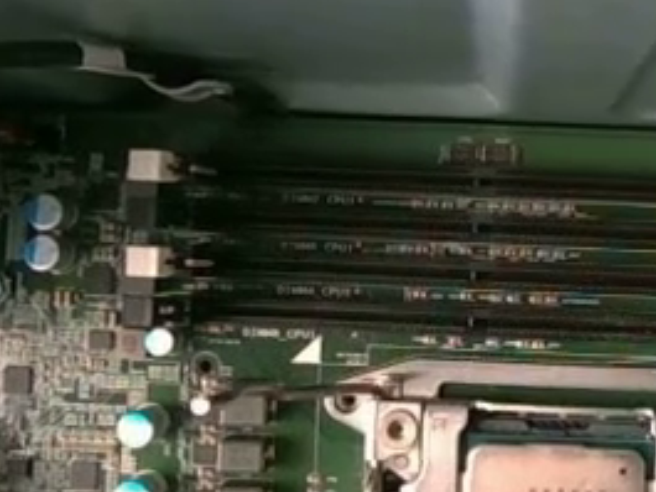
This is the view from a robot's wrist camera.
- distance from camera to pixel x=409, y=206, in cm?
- Roughly 21.9 centimetres.
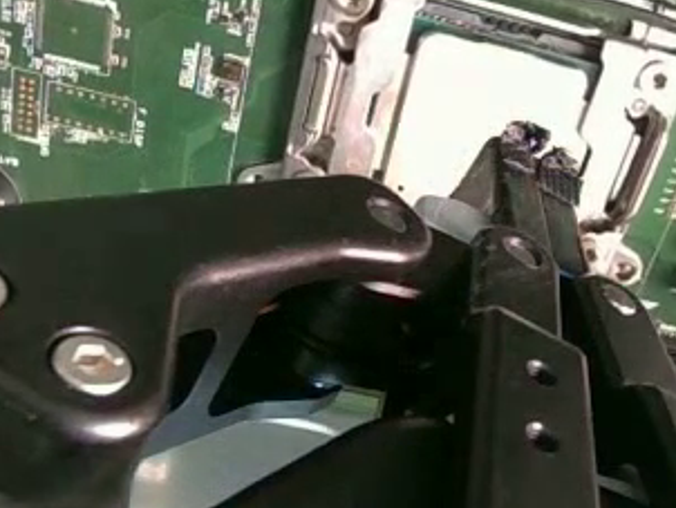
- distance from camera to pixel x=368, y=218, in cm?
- Roughly 11.1 centimetres.
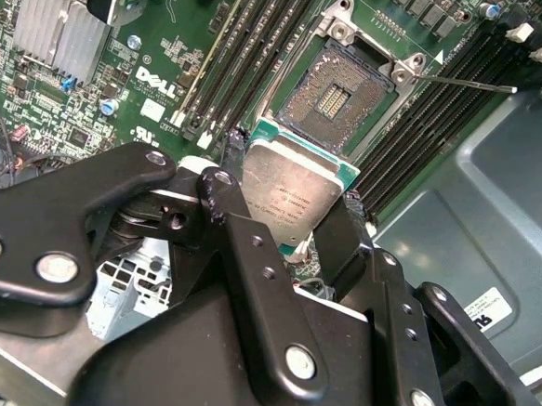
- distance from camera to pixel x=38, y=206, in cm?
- Roughly 7.1 centimetres.
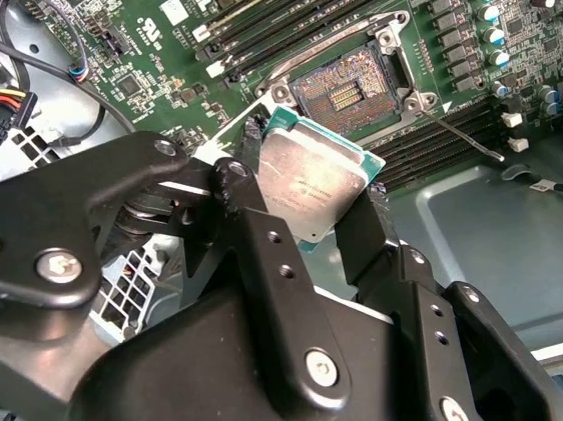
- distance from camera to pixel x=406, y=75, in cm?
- Roughly 24.5 centimetres.
